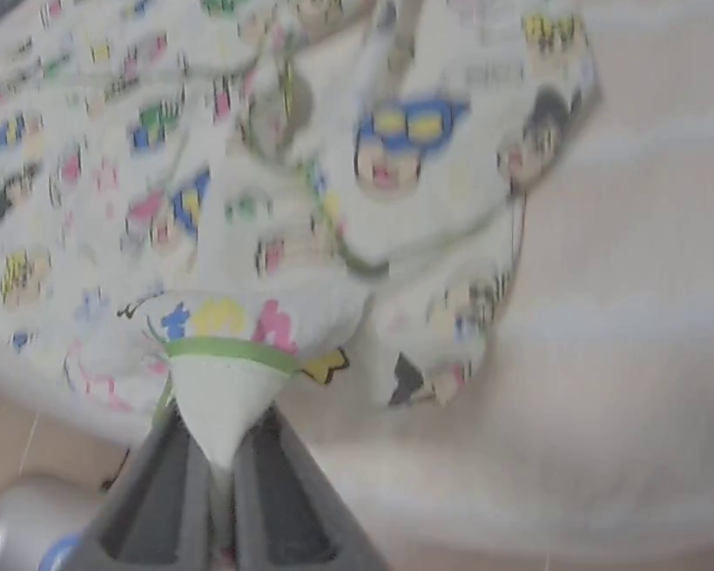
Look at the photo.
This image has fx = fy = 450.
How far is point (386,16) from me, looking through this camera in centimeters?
22.7 cm
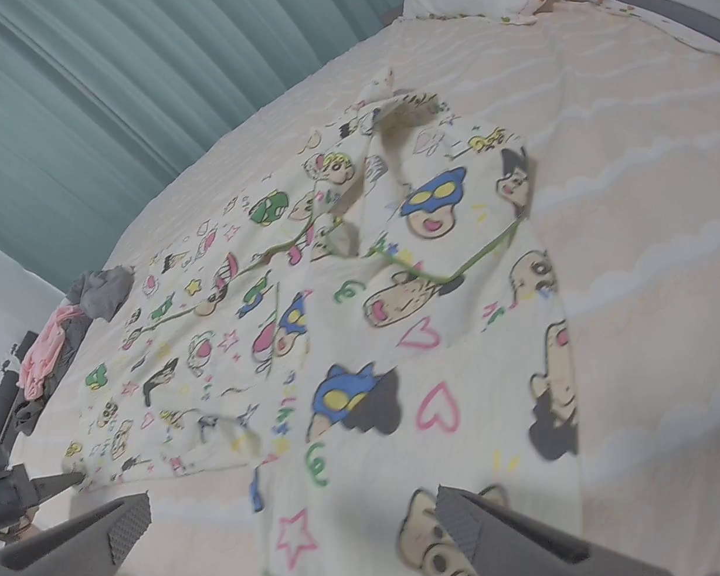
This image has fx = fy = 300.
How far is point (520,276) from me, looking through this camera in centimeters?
15.9 cm
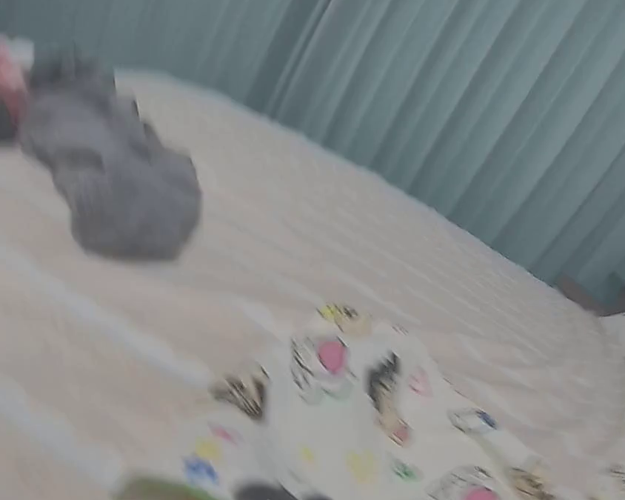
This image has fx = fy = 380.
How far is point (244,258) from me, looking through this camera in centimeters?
35.3 cm
